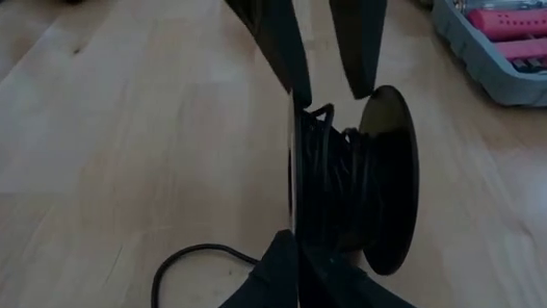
The up/down move of the end effector in its own frame that lines it up with the spool at (356,177) is 19 mm up.
Seen from the camera, the spool at (356,177) lies at a depth of 113 mm.
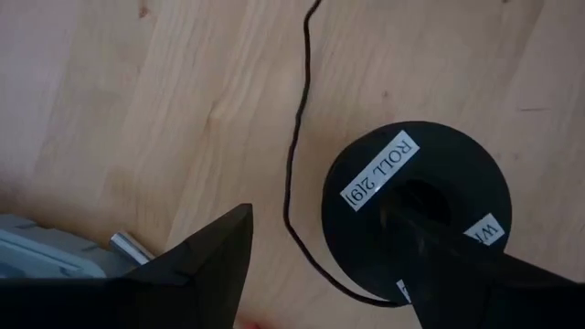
The up/down move of the end effector in its own frame that lines it up with the small round black spool at (416,197) is 8 mm up.
Seen from the camera, the small round black spool at (416,197) lies at a depth of 107 mm.
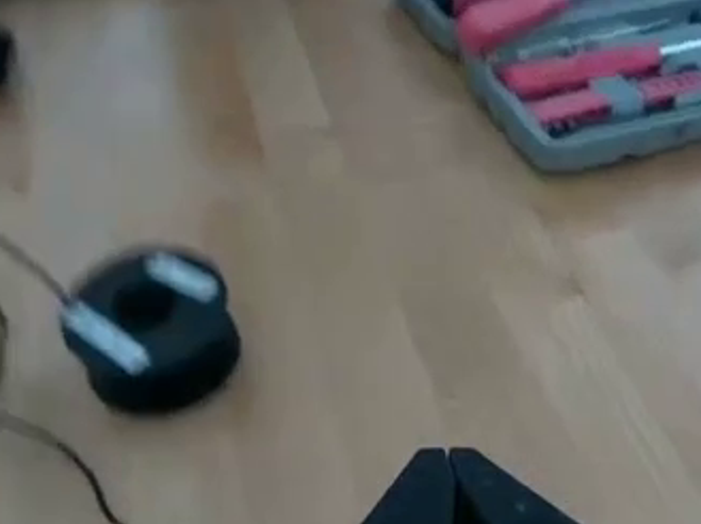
Seen from the camera, the puck at (148,329) lies at a depth of 272 mm.
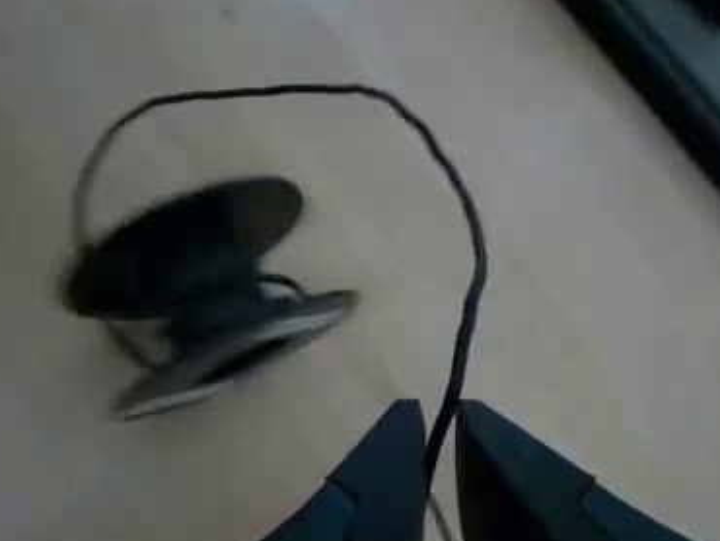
Seen from the camera, the small round black puck at (199,296) lies at a depth of 155 mm.
